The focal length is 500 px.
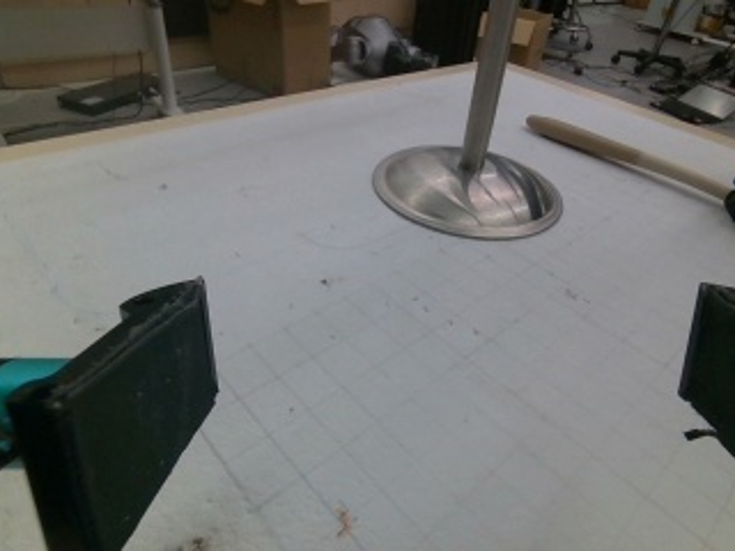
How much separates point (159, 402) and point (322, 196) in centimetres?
30.4

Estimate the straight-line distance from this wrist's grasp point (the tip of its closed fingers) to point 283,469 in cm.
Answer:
11.6

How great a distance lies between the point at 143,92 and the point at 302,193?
2015 millimetres

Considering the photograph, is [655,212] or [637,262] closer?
[637,262]

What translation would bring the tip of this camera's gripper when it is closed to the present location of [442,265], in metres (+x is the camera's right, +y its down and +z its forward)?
(0.030, -0.013, 0.197)

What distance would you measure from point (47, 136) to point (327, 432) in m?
2.004

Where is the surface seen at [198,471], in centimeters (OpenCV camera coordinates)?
(-6.3, 7.3, 18.8)

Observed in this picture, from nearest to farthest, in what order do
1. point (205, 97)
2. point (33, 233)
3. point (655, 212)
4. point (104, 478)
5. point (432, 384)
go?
point (104, 478), point (432, 384), point (33, 233), point (655, 212), point (205, 97)

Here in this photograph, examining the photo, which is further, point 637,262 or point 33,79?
point 33,79

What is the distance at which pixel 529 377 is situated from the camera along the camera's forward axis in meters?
0.238

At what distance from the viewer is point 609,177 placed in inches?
17.67

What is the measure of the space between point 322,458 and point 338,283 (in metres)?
0.113

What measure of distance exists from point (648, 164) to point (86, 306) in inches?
18.39

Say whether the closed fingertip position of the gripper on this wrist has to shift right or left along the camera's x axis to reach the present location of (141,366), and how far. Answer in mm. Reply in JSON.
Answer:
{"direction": "left", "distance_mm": 48}

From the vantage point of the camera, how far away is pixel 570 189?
42.2cm

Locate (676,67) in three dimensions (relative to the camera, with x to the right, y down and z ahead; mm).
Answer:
(2035, -1371, 3137)

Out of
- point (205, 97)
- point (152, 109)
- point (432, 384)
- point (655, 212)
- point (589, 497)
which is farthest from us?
point (205, 97)

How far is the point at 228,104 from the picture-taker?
7.150 ft

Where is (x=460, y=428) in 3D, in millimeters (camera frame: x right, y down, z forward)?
(40, 66, 211)

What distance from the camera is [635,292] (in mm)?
303

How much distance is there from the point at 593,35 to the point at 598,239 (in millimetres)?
4067

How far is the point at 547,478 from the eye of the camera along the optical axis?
194mm

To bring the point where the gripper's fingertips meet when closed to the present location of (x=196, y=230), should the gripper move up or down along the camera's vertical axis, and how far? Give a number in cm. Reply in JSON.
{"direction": "up", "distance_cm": 3.5}

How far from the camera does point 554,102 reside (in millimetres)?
616

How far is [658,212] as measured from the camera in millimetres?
404

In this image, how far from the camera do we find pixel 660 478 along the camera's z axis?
197 mm

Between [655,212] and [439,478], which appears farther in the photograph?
[655,212]
